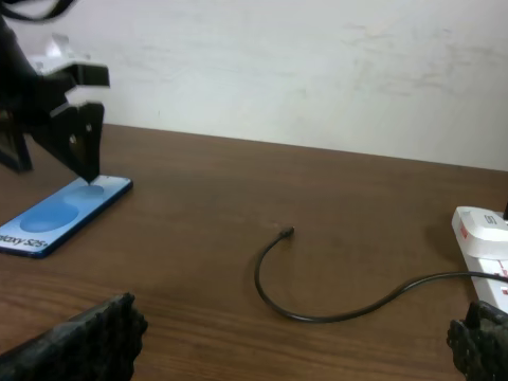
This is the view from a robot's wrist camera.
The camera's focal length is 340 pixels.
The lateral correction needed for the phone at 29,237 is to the left.
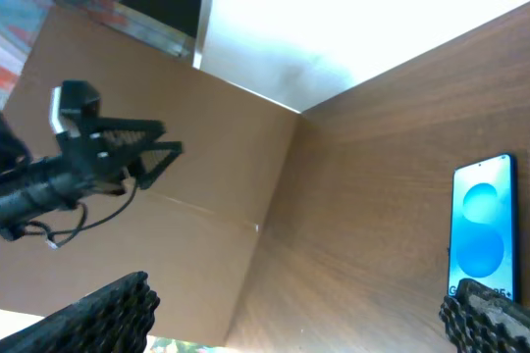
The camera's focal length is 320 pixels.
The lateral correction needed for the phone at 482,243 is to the right.
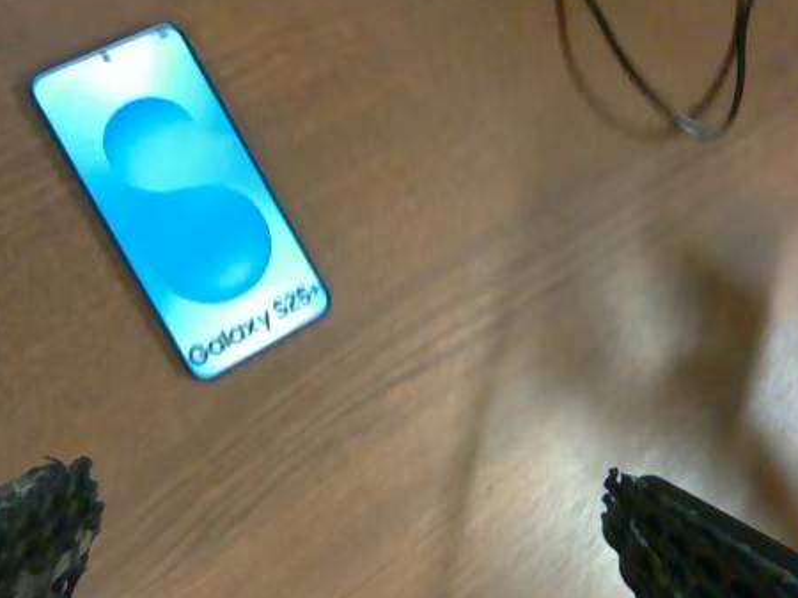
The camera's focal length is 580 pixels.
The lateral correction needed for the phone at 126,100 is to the left.
